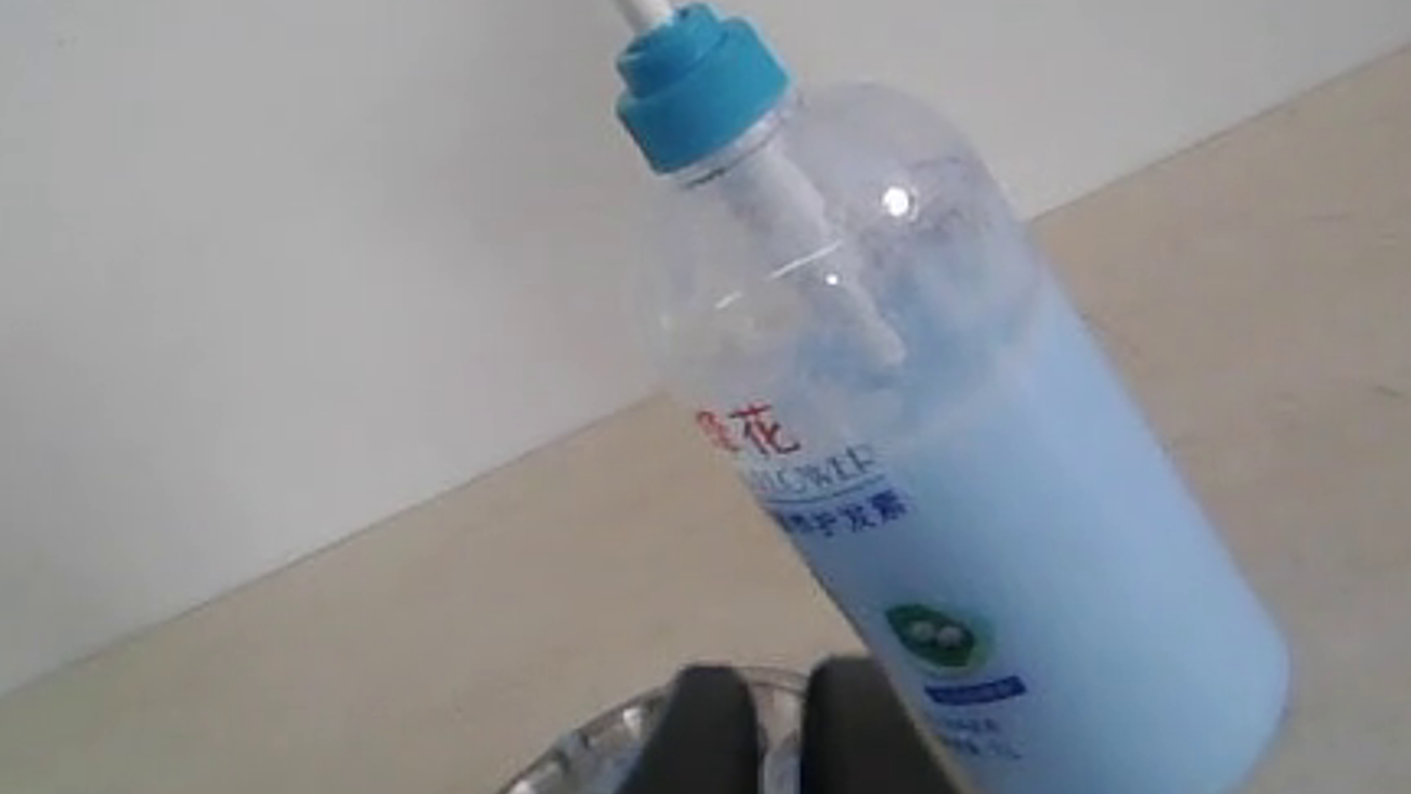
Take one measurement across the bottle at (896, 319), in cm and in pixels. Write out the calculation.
True span ≈ 8.3 cm
Endpoints: (710, 439), (1026, 237)
Span in the image = √((1026 − 710)² + (439 − 237)²) = 375 px
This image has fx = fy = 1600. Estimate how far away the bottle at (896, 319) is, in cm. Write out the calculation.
Distance = focal length × true span / span in the image = 1600 × 8.3 / 375 = 35.4 cm
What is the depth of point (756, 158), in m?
0.336
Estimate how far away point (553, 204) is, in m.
0.744
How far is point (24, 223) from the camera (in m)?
0.802
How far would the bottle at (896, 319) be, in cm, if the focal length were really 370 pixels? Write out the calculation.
Distance = focal length × true span / span in the image = 370 × 8.3 / 375 = 8.2 cm
